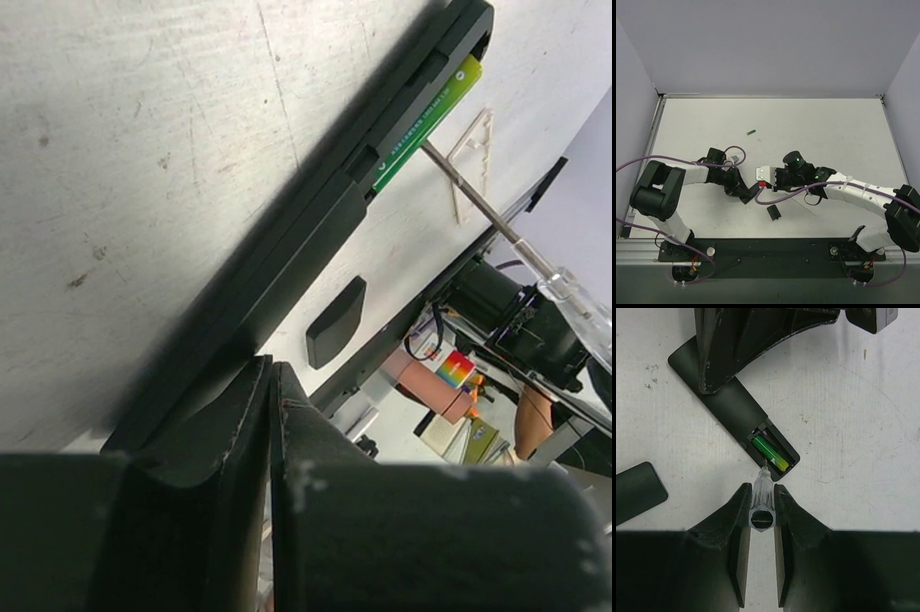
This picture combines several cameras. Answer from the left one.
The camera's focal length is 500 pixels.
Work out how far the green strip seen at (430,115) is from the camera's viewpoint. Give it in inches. ~5in
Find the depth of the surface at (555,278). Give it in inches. ~6in
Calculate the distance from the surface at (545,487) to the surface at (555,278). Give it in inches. ~5in
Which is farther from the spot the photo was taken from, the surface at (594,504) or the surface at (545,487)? the surface at (594,504)
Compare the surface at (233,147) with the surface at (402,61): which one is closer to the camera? the surface at (233,147)
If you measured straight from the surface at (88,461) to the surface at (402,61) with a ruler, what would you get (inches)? ~5in
